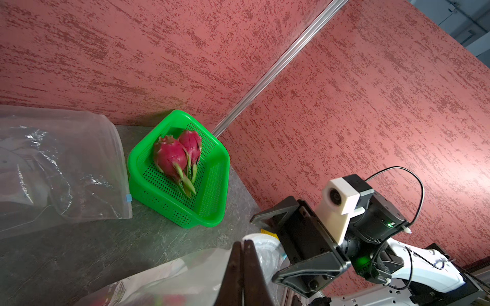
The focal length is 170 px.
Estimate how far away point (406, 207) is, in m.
0.667
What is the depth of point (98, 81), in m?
0.385
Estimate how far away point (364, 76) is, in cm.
70.2
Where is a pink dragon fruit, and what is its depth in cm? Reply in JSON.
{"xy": [171, 155], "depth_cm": 47.3}
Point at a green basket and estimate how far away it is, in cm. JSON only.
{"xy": [154, 189], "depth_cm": 35.2}
